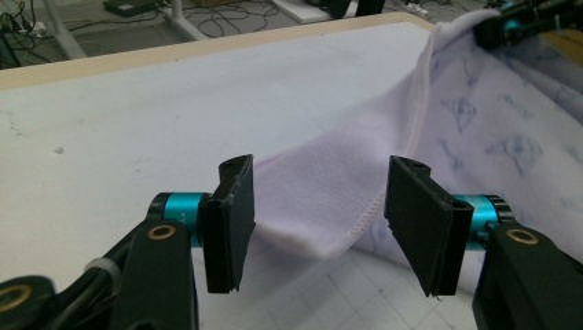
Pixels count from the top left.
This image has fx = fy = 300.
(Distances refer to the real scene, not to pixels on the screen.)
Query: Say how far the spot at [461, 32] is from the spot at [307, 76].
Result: Looks like 14.7 cm.
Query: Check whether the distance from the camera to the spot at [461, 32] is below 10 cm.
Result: no
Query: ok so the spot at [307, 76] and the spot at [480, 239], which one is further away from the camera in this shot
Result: The spot at [307, 76], by depth.
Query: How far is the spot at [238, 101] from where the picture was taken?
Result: 27.6 cm.
